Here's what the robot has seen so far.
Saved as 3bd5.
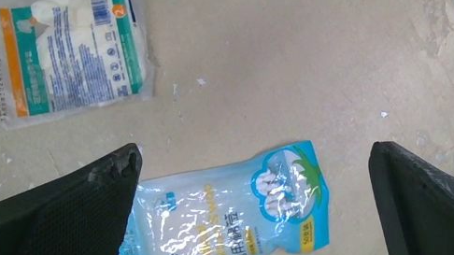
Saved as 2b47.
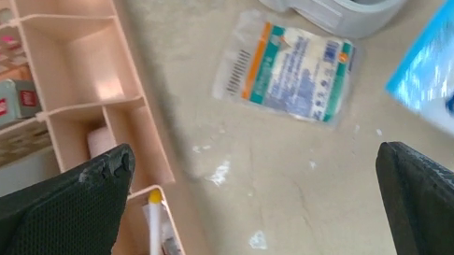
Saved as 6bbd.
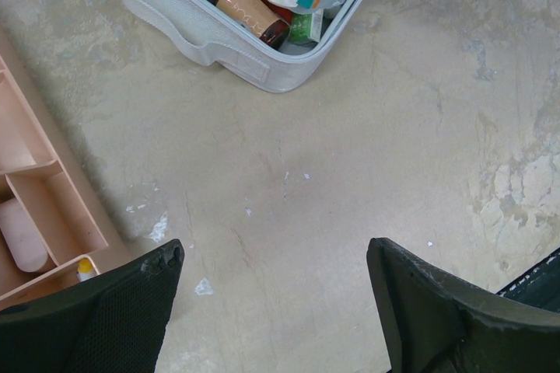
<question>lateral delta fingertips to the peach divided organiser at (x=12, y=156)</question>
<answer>Left by 22.6 centimetres.</answer>
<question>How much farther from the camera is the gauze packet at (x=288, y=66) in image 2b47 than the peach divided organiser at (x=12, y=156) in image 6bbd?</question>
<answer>11.9 centimetres.</answer>
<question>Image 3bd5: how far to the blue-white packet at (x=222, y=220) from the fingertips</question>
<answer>18.5 centimetres.</answer>
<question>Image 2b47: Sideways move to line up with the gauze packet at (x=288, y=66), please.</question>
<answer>Right by 1.3 centimetres.</answer>
